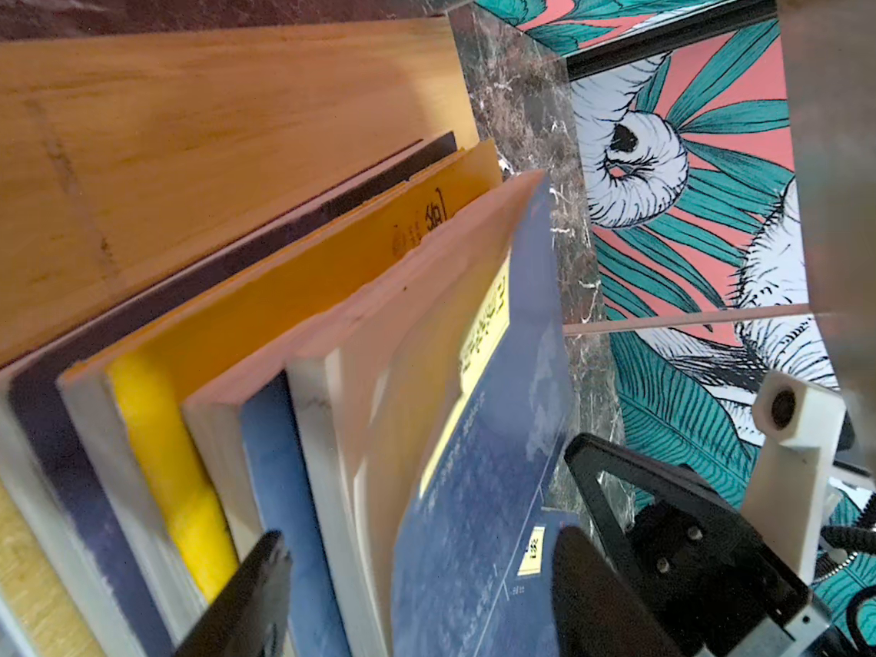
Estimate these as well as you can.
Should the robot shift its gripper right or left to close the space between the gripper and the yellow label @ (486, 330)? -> right
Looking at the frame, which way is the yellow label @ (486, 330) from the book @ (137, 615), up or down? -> up
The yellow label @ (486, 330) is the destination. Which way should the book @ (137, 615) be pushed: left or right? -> right
